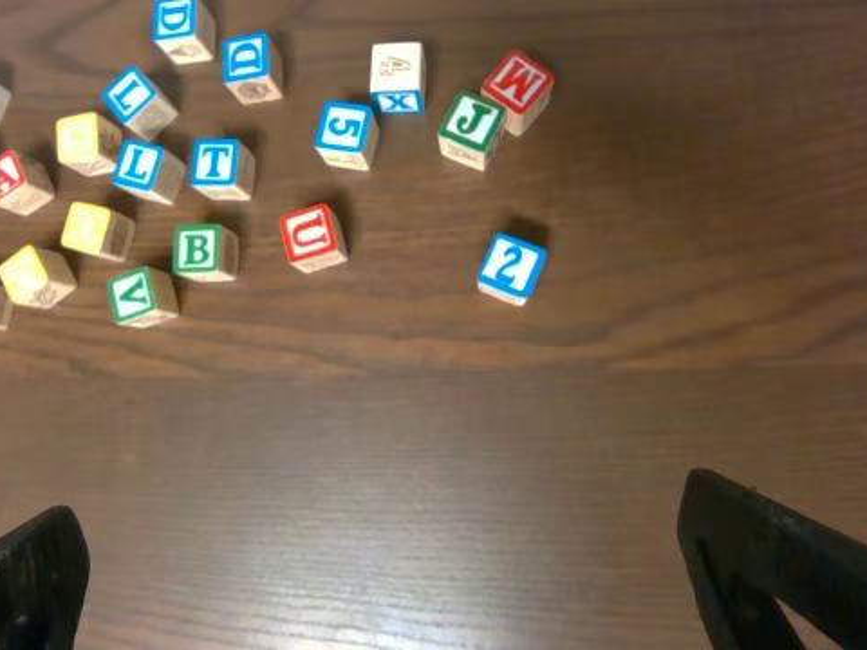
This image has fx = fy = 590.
> Would the red-framed cube at 313,233 go between two walls 8 centimetres apart? Yes or no?
Yes.
